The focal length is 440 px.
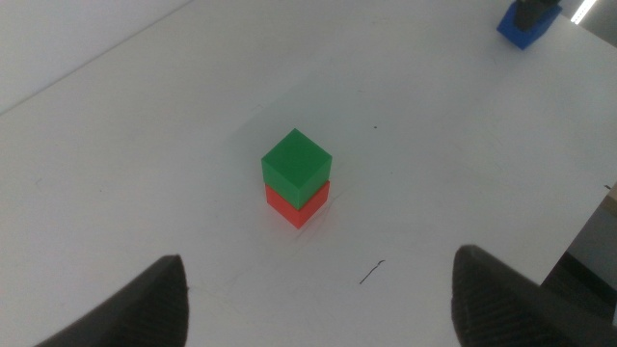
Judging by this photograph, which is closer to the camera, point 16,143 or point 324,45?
point 16,143

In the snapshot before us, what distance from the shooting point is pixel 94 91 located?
23.81 inches

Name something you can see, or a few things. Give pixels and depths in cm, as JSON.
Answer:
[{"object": "blue cube", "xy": [522, 40], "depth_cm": 59.7}]

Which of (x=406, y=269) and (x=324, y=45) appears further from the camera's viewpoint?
(x=324, y=45)

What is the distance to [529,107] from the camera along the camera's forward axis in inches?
22.97

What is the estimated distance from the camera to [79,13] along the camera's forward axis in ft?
1.748

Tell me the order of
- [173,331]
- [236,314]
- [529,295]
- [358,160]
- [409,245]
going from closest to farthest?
[529,295]
[173,331]
[236,314]
[409,245]
[358,160]

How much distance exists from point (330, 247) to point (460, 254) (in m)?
0.383

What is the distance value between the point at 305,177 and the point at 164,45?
378 mm

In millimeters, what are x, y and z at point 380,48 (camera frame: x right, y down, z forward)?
(107, -186, 652)

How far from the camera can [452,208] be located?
0.515 meters

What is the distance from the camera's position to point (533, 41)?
641 millimetres

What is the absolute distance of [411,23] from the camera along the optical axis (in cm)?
67.6

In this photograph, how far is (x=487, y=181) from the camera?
0.532m

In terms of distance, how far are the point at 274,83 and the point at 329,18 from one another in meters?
0.156

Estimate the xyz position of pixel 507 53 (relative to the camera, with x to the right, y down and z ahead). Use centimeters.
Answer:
(28.6, -17.3, 63.1)

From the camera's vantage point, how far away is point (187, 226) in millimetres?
505

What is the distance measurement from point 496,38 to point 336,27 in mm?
236
